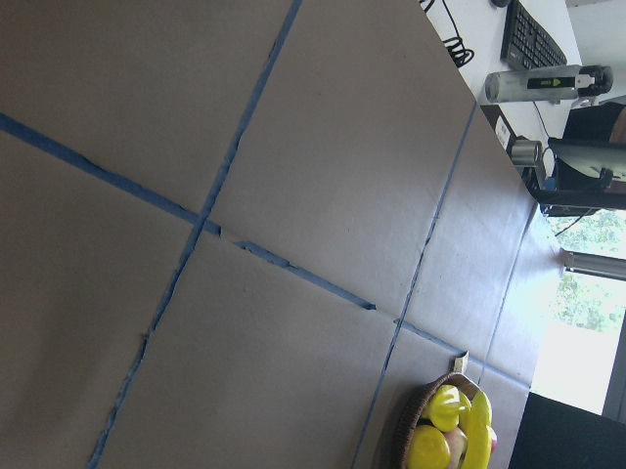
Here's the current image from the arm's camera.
The camera sees the surface at [289, 388] at a depth of 20.7 inches.
The camera sees the surface at [82, 232] at a depth of 13.1 inches.
The straight-line distance between the surface at [338, 148] and the surface at [82, 232] is 11.7 inches.
The distance between the lens and the surface at [297, 153] is 19.0 inches.
